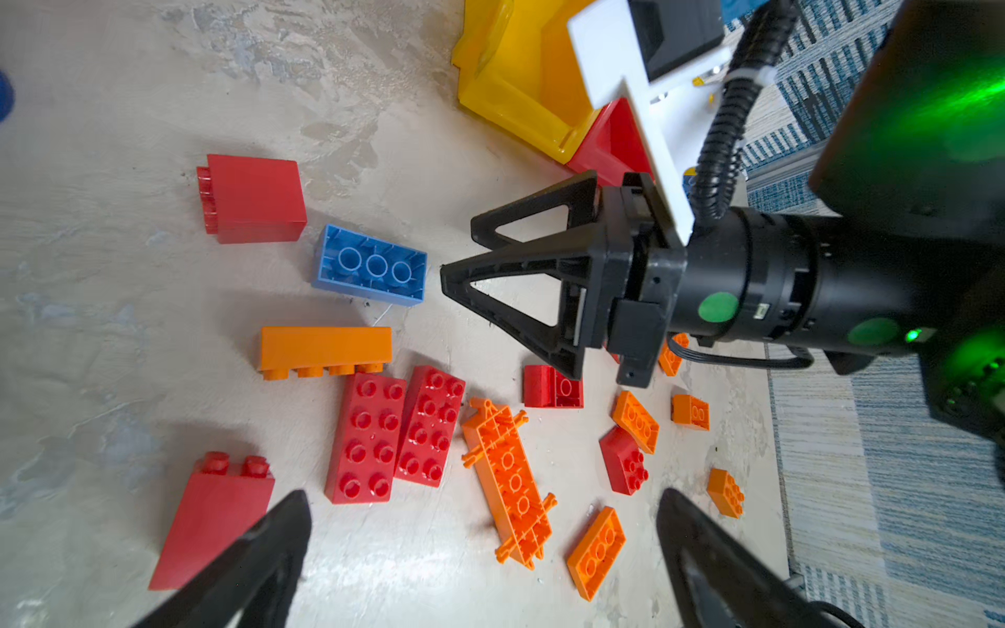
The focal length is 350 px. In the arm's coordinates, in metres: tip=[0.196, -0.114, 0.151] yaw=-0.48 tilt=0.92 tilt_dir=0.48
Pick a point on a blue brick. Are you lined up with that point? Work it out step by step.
Blue brick: pixel (375, 269)
Spot straight below the gripper: (351, 451)
Offset right in the picture ≈ 0.007 m
Offset up in the picture ≈ 0.099 m
Picture right, in the arm's axes = (cos(yaw), sin(yaw)) = (cos(-0.48), sin(-0.48)) = (0.887, -0.462)
Picture up, in the arm's axes = (-sin(yaw), cos(yaw)) = (0.462, 0.887)
Move = offset right · picture right + offset up · picture up = 0.007 · (0.887, -0.462) + 0.099 · (0.462, 0.887) = (0.052, 0.085) m
New position = tip + move = (0.196, -0.114) + (0.052, 0.085) = (0.248, -0.029) m
Length of the move = √(0.052² + 0.085²) = 0.100 m
Lined up (within 0.02 m)? 0.100 ≥ 0.02, so no
